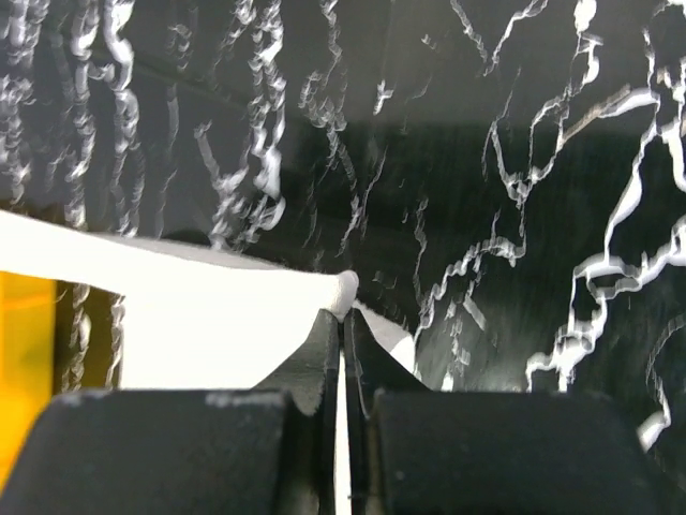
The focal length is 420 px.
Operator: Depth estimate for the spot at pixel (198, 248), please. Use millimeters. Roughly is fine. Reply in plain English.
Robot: The depth is 299 mm.
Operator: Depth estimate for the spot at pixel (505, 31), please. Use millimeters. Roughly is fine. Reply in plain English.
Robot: The depth is 202 mm.
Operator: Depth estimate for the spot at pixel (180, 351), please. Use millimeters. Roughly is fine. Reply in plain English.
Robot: The depth is 302 mm.
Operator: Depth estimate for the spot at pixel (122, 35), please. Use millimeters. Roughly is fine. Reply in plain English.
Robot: The depth is 311 mm.
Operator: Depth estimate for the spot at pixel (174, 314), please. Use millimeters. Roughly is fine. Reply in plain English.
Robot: The depth is 300 mm.
